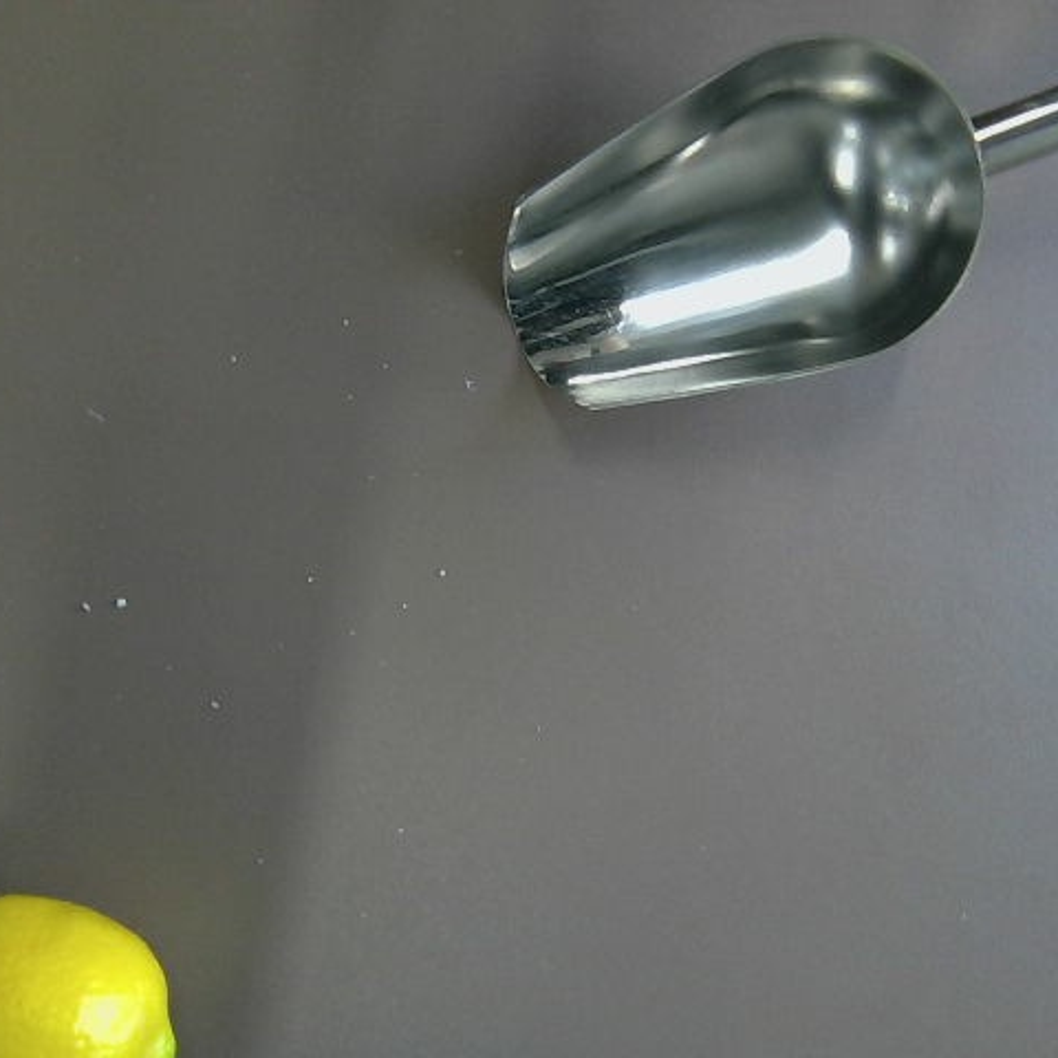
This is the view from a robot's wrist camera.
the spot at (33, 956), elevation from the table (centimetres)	5
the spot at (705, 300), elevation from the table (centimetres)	2
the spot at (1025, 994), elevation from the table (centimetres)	0
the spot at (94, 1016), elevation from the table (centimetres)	5
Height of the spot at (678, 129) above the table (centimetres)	3
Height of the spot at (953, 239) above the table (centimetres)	4
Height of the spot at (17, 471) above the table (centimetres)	0
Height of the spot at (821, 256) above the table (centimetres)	3
